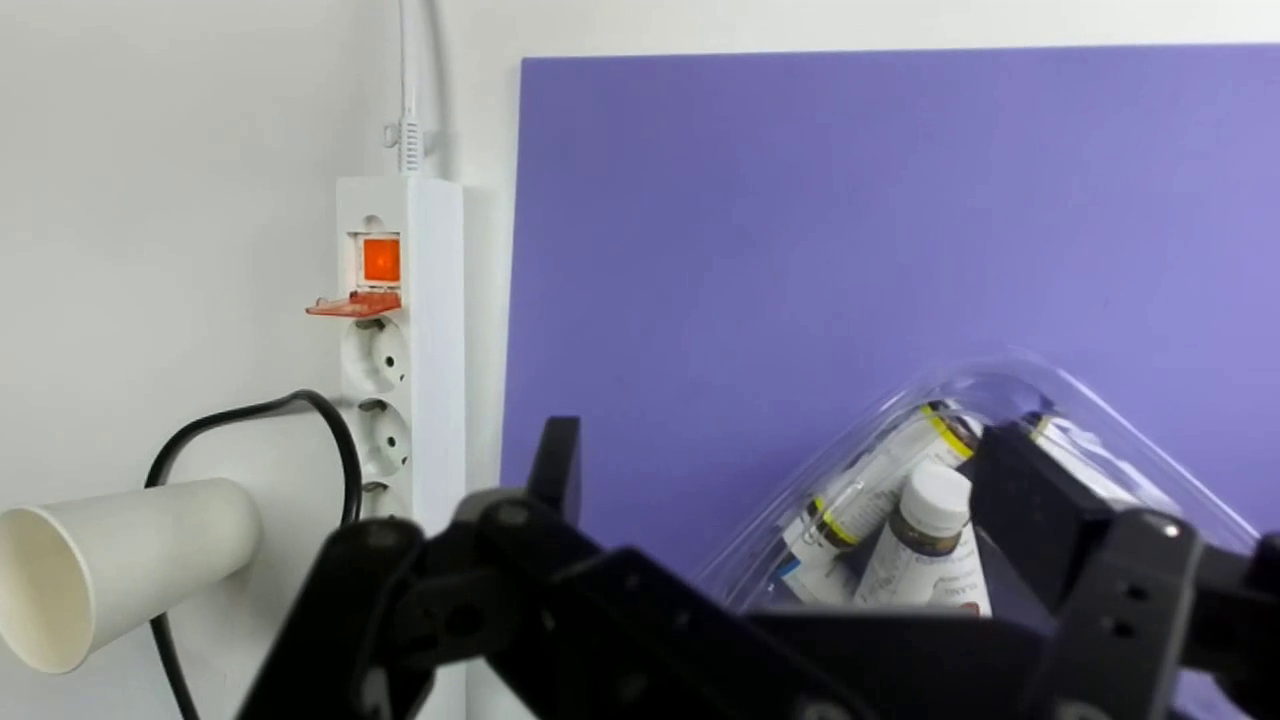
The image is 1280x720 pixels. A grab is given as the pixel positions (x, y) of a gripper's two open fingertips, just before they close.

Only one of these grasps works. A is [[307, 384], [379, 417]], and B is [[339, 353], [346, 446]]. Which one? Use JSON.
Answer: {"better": "B", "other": "too_narrow"}

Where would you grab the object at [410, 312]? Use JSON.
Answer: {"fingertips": [[327, 364], [467, 348]]}

